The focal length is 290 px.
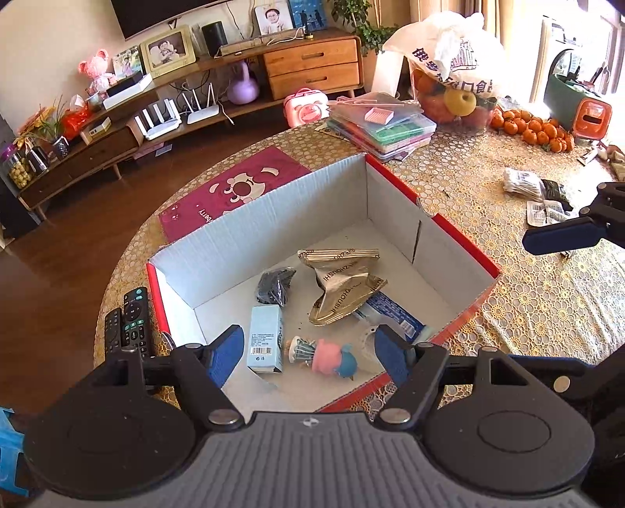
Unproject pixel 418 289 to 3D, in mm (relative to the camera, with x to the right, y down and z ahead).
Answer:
(129, 35, 333)

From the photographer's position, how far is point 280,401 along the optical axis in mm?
281

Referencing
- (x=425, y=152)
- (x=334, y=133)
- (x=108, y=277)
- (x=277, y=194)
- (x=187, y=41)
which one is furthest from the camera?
(x=187, y=41)

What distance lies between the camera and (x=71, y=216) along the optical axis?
151.4 centimetres

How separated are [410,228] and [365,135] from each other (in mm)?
261

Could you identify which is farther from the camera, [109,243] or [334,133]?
[109,243]

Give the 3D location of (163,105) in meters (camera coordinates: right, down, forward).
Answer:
(-0.905, -0.954, 1.459)

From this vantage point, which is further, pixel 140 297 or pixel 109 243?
pixel 109 243

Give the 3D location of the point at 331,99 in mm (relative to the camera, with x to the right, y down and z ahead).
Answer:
(128, -954, 1545)

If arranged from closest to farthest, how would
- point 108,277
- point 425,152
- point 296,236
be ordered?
point 296,236 → point 425,152 → point 108,277

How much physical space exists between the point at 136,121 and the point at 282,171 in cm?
150.5

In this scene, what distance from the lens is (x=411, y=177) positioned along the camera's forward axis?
1.489 ft

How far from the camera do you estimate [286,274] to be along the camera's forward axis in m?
0.33

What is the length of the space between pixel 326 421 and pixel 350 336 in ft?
0.87

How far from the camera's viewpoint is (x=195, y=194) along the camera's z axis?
48.6 cm

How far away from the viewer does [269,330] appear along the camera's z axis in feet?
0.98

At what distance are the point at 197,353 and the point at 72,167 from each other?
6.756 ft

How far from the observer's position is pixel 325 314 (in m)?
0.31

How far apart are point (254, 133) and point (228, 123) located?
0.735ft

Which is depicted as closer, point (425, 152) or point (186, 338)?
point (186, 338)

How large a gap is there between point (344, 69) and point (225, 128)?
822mm

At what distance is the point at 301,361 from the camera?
0.29 m

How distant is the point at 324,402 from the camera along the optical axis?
0.27 m
